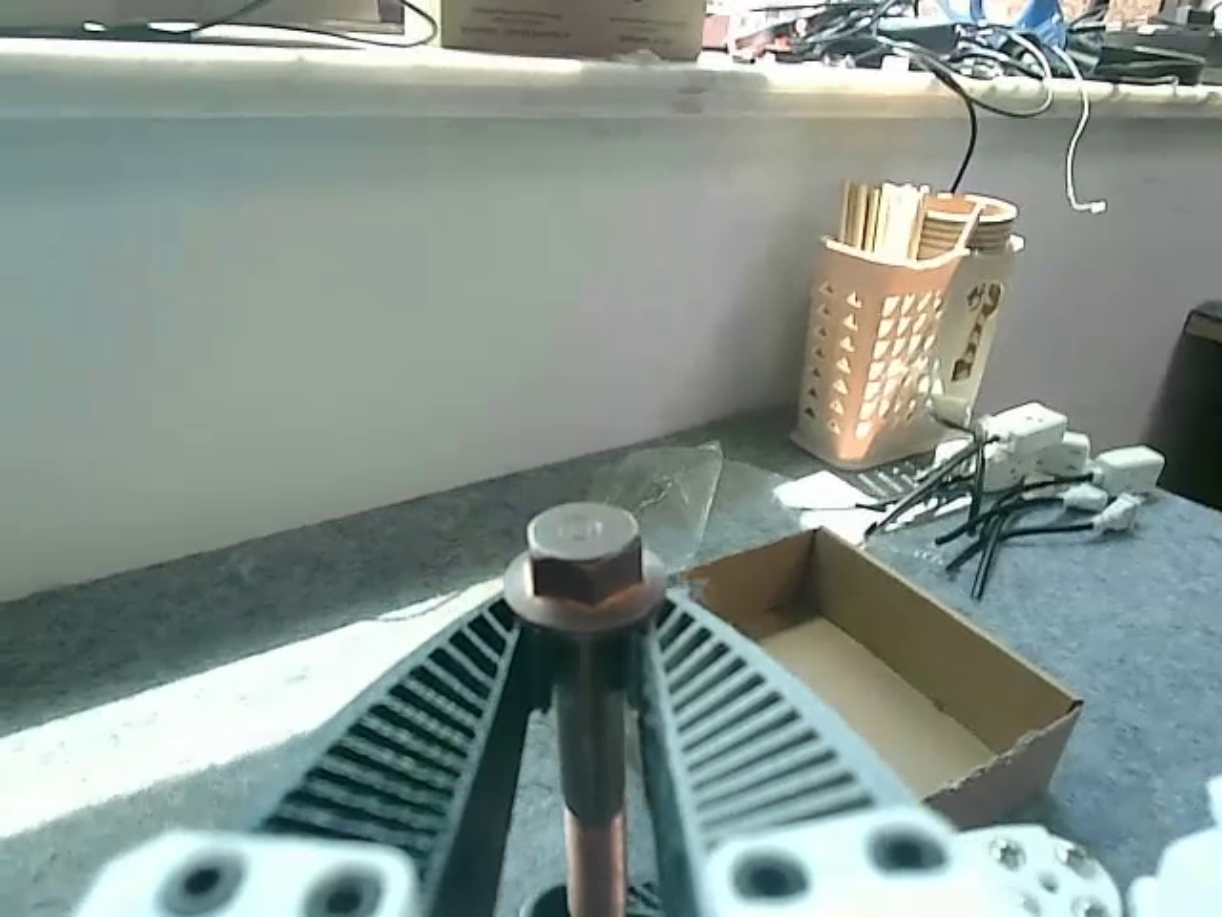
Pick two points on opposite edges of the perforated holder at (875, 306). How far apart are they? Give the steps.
Real size ≈ 9.3 cm
Edge pixels: (807, 345), (935, 362)
Size in the image = √((935 − 807)² + (362 − 345)²) = 129 px
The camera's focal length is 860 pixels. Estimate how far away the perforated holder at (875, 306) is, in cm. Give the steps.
Depth = focal length × real size ÷ size in the image = 860 × 9.3 ÷ 129 = 62.0 cm
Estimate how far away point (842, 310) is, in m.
0.598
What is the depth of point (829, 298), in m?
0.606
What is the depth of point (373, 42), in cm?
44.7
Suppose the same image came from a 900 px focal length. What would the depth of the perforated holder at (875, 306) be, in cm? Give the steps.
Depth = focal length × real size ÷ size in the image = 900 × 9.3 ÷ 129 = 64.9 cm
